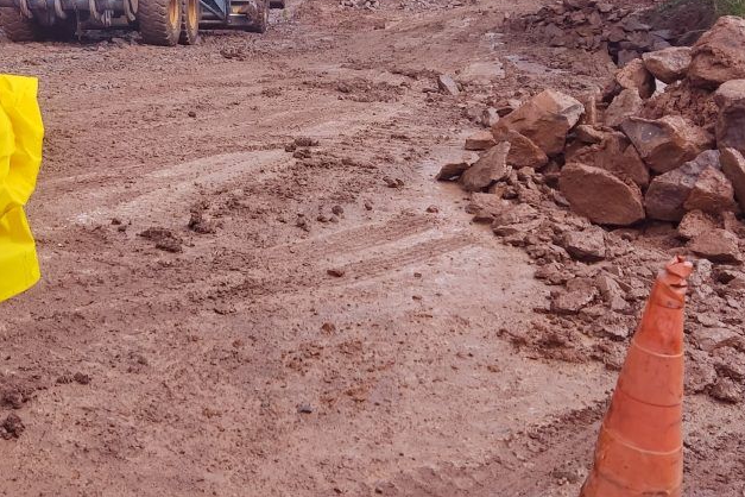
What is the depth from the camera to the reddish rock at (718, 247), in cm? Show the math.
Edges: (687, 245), (739, 247)
True span across the view: about 31.6 cm
Apparent span = sqrt((739 - 687)^2 + (247 - 245)^2) = 52 px
Focal length: about 810 px
Distance = focal length * true span / apparent span = 810 * 31.6 / 52 = 492.2 cm
